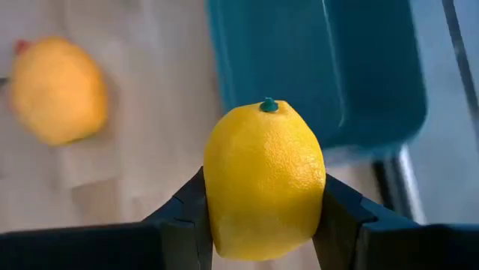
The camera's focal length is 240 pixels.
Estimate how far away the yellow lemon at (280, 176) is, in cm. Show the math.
Actual size ≈ 3.9 cm
Endpoints: (206, 187), (325, 171)
Apparent size = sqrt((325 - 206)^2 + (187 - 171)^2) = 120 px
Distance from the camera = focal length * actual size / apparent size = 240 * 3.9 / 120 = 7.8 cm
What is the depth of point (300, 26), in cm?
23.4
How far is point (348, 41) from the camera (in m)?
0.222
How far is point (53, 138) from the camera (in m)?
0.159
